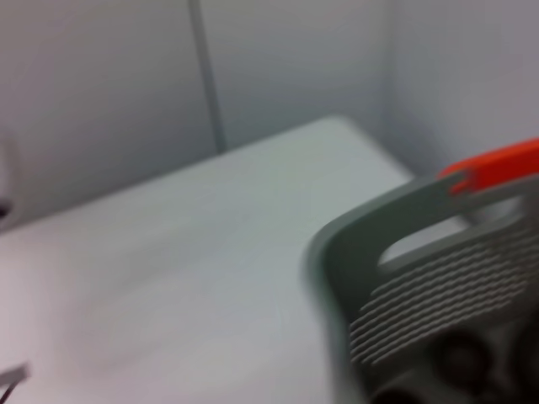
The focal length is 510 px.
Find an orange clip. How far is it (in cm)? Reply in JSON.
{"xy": [497, 164], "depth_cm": 34.1}
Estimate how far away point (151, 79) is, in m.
0.70
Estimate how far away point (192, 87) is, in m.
0.73
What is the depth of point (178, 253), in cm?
59.0
